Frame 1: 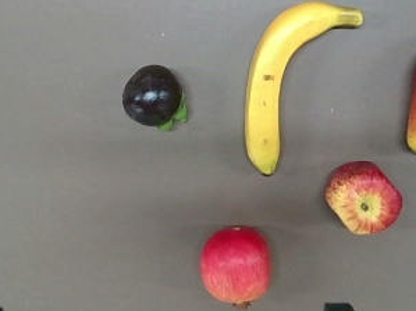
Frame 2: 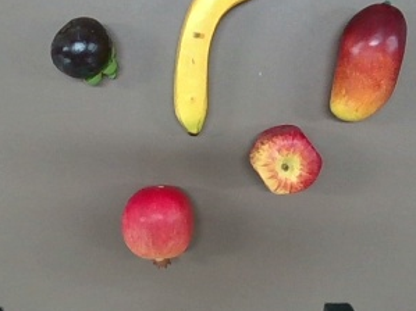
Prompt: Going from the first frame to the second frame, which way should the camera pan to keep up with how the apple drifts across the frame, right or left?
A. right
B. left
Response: B. left

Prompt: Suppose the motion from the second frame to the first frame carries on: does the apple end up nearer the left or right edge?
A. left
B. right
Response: B. right

